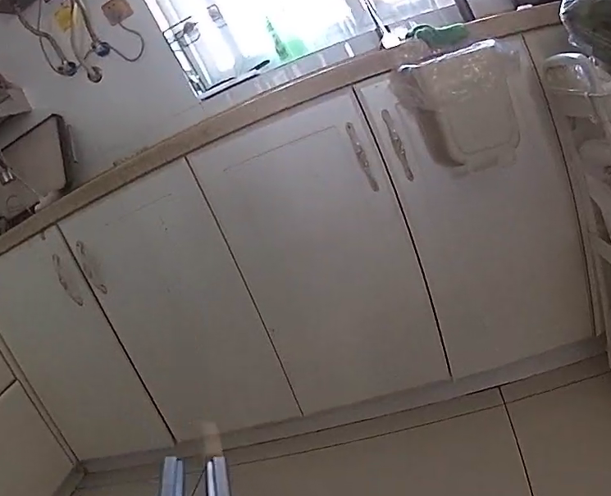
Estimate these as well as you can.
Query: Camera-to-point at <157, 203> range?
Result: 106.4 cm.
Query: So how far is the point at <566, 302> from the point at <199, 284>?
Result: 83.3 cm.
Query: The point at <370, 29> vs the point at <280, 269>: is the first one farther from the camera? (Y/N)
Result: Y.
Query: Report the depth value at the point at <199, 284>.
Result: 111.2 cm.
Query: What distance is there between the point at <370, 29> and the point at <366, 357>?
Result: 97.1 cm.
Query: Please report the distance between the lens and the point at <39, 216>.
Result: 109.6 cm.
Query: What depth does the camera see the point at <566, 302> at?
Result: 102.0 cm.
